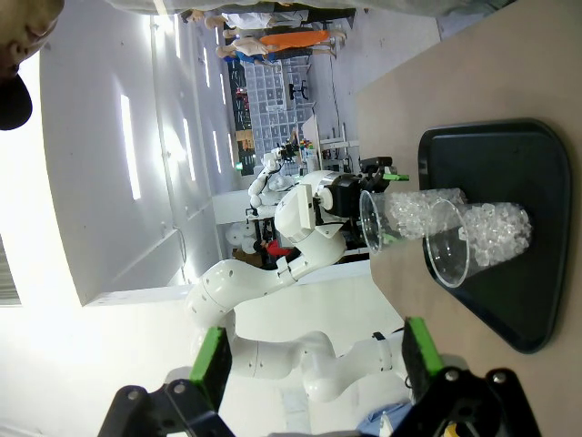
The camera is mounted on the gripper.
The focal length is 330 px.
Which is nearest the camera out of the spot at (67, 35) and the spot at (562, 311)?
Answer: the spot at (562, 311)
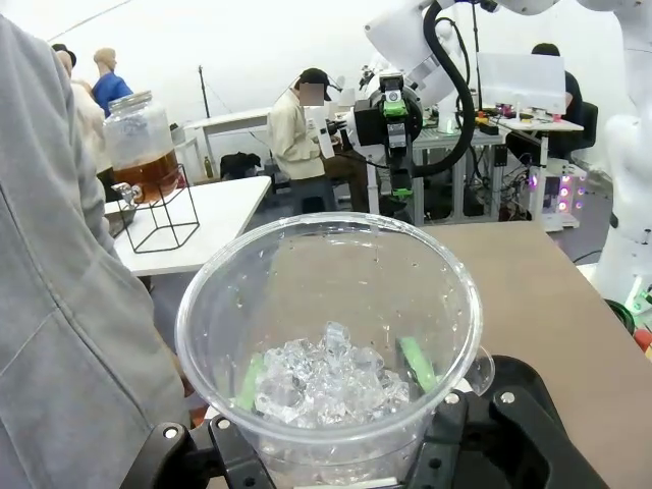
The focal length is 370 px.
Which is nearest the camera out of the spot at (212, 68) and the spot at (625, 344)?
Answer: the spot at (625, 344)
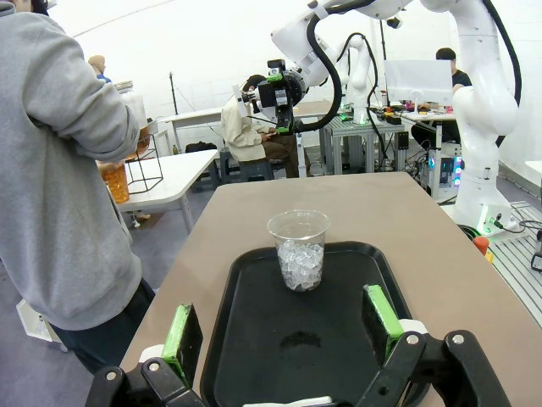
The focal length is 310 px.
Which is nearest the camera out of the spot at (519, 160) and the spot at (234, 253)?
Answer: the spot at (234, 253)
